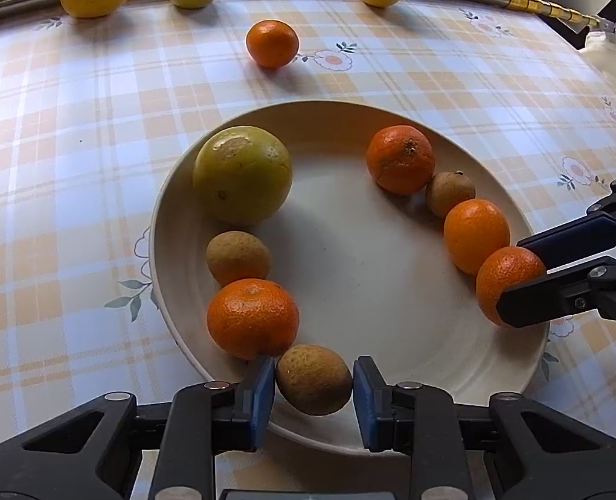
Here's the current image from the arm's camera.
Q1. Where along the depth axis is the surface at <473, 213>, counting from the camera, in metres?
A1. 0.217 m.

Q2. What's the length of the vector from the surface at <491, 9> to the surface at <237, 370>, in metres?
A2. 0.547 m or so.

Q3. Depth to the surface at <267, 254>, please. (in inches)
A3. Around 7.8 in.

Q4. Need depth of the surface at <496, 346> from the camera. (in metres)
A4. Around 0.206 m.

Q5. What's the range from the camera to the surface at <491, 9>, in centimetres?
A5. Depth: 49.0 cm.

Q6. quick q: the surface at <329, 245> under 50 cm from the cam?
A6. Yep.

